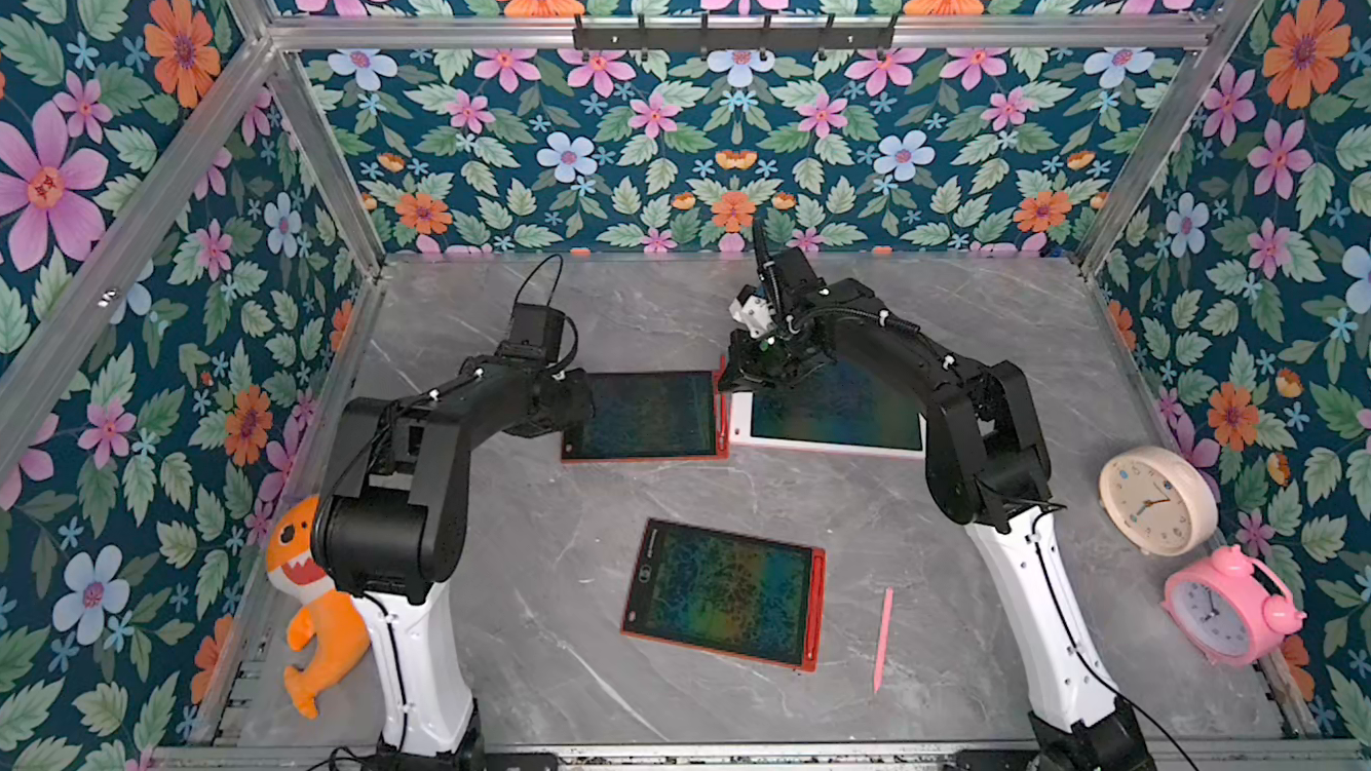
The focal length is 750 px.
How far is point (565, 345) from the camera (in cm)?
112.0
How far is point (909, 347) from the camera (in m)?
0.726
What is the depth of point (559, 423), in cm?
93.3
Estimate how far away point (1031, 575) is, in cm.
66.2
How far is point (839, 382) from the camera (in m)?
1.067
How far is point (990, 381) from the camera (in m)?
0.674
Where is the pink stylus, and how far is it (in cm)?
(882, 645), 84.5 cm
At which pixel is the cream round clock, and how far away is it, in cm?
(1159, 501), 87.1 cm
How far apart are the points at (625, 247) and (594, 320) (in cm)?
16.7
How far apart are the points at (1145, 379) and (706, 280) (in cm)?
68.5
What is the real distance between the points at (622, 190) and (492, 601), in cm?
61.9
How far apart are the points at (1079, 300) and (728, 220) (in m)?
0.564
